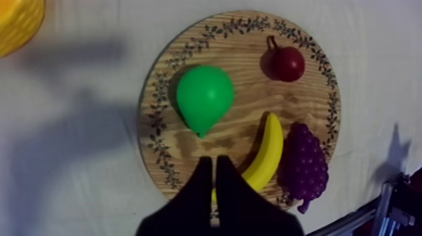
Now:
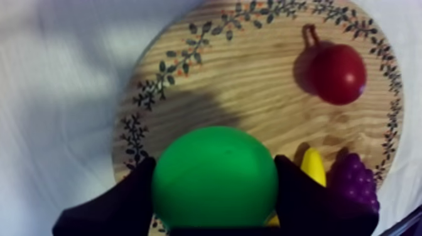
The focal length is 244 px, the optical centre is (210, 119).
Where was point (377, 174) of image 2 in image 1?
[325, 150]
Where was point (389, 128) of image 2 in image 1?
[330, 113]
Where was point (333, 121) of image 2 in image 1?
[286, 100]
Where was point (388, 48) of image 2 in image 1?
[323, 56]
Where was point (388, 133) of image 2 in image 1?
[329, 117]
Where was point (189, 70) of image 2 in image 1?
[201, 50]
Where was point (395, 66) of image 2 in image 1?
[330, 69]
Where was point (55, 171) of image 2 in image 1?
[92, 106]
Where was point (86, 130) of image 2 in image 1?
[127, 78]
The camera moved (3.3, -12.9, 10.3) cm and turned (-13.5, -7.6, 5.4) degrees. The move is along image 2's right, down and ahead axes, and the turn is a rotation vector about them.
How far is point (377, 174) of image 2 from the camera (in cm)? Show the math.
Match in image 1: (325, 150)
Lens distortion: too large to triangulate
Depth by eye ≈ 25.5 cm
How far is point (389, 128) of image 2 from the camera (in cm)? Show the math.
Match in image 1: (330, 113)
Lens distortion: too large to triangulate
Depth by eye ≈ 23.4 cm
